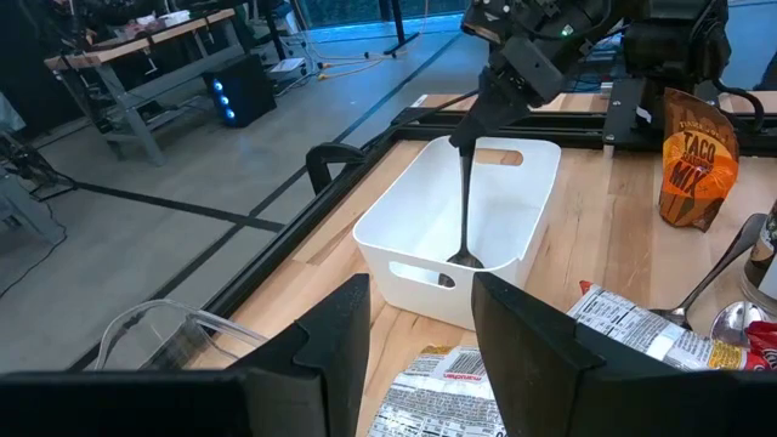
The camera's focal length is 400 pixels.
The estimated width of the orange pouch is 0.067 m.
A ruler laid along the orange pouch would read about 0.116 m.
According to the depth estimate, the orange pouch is 0.341 m from the camera.
